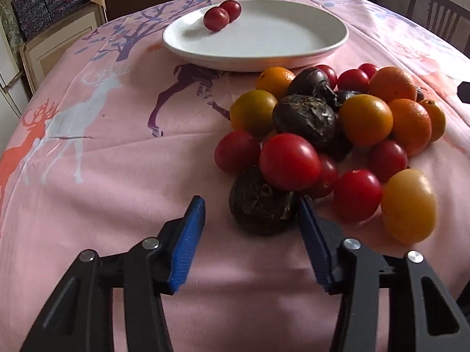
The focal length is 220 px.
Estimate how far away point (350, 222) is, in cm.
11.6
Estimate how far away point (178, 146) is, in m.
0.174
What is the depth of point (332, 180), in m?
0.124
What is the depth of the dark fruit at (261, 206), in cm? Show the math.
Real span ~ 3.9 cm
Opposite edges: (233, 185), (288, 227)
Span in the image = sqrt((288 - 233)**2 + (227 - 185)**2) = 69 px
Distance = focal length * real span / span in the image = 220 * 3.9 / 69 = 12.4 cm
